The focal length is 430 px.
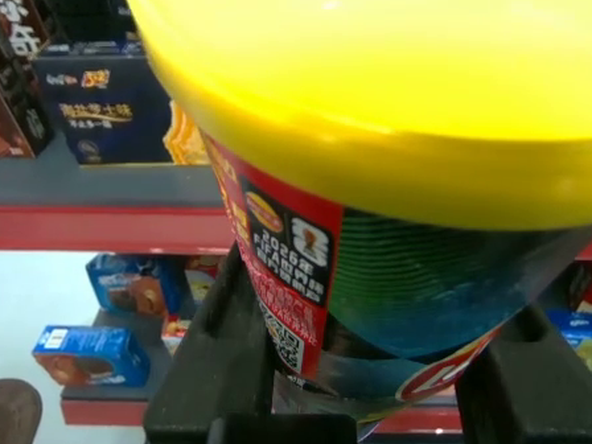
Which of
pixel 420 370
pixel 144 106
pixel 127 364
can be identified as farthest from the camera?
pixel 127 364

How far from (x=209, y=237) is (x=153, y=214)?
49mm

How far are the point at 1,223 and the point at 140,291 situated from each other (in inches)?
14.01

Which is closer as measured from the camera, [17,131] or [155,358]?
[17,131]

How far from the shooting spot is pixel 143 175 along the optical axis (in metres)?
0.400

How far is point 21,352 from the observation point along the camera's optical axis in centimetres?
117.7

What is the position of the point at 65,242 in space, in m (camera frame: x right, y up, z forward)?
(-0.199, -0.018, 0.393)

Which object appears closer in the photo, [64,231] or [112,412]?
[64,231]

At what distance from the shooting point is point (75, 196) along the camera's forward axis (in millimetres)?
384

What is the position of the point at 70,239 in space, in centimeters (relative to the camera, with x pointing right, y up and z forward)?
(-19.4, -1.6, 39.1)

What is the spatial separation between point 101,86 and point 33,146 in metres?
0.120

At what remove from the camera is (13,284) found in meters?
1.339

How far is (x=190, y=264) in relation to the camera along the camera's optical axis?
71.2cm

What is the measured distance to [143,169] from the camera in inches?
15.90

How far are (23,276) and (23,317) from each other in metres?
0.162

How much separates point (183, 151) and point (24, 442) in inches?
9.51

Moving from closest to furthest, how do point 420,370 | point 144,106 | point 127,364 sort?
1. point 420,370
2. point 144,106
3. point 127,364

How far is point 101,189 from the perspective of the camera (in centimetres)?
38.9

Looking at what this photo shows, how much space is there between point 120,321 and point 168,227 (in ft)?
1.524

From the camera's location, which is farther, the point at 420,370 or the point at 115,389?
the point at 115,389

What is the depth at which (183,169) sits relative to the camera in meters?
0.402

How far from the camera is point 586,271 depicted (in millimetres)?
704

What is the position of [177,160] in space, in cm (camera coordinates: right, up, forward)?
(-10.5, 5.5, 40.2)
